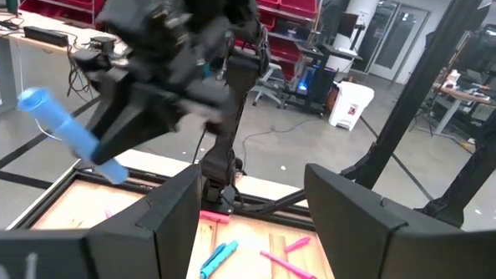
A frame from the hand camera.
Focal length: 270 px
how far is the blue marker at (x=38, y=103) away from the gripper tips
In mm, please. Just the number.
152
